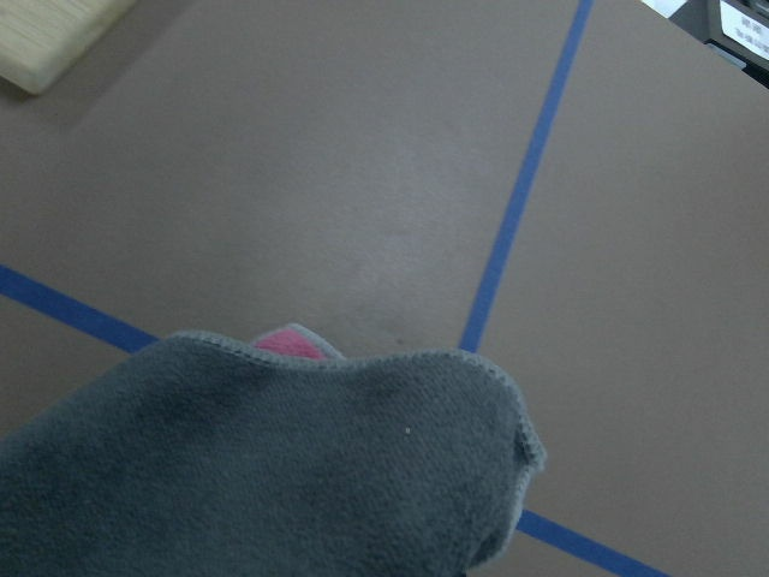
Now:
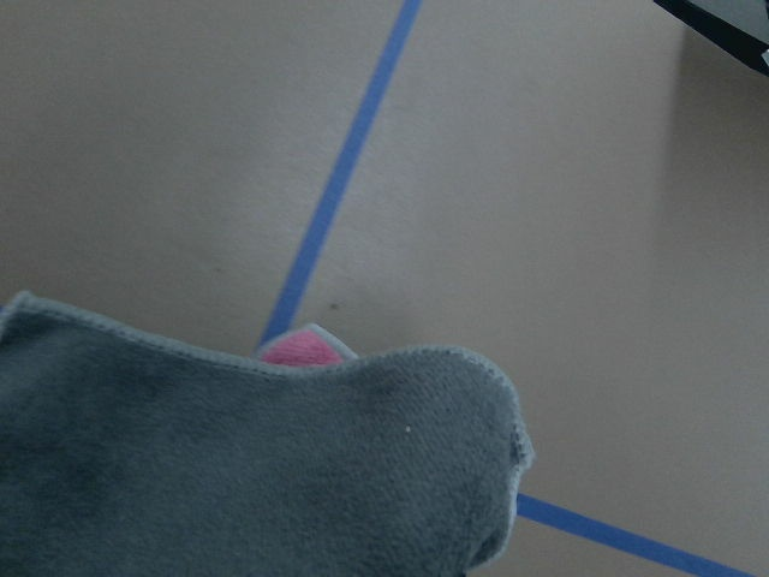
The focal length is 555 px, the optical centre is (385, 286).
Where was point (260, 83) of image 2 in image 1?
[429, 166]
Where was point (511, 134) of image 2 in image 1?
[646, 217]
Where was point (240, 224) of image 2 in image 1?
[416, 298]
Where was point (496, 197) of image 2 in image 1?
[636, 279]
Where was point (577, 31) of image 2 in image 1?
[701, 119]
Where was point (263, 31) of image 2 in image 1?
[431, 118]
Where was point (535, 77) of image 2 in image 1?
[665, 162]
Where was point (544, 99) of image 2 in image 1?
[675, 184]
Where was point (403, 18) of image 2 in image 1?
[548, 106]
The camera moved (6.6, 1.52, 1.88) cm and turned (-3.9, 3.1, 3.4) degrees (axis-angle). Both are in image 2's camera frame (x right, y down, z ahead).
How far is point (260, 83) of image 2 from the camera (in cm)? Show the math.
In image 1: (429, 166)
Lens distortion: small
With the camera's turn undone = (429, 166) rotated by (3.9, -3.1, -3.4) degrees = (391, 125)
Disparity in x = 391 - 260 = 131 px
Pixels from centre = 391 - 385 = 6 px
Depth = (focal length * move right - pixels from centre * move ahead) / disparity = (555 * 6.6 - 6 * 1.88) / 131 = (3663 - 11.28) / 131 = 3651.72 / 131 = 27.9 cm
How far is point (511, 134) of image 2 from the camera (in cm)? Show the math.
In image 1: (646, 217)
Lens distortion: small
With the camera's turn undone = (646, 217) rotated by (3.9, -3.1, -3.4) degrees = (607, 166)
Disparity in x = 607 - 511 = 96 px
Pixels from centre = 607 - 385 = 222 px
Depth = (focal length * move right - pixels from centre * move ahead) / disparity = (555 * 6.6 - 222 * 1.88) / 96 = (3663 - 417.36) / 96 = 3245.64 / 96 = 33.8 cm
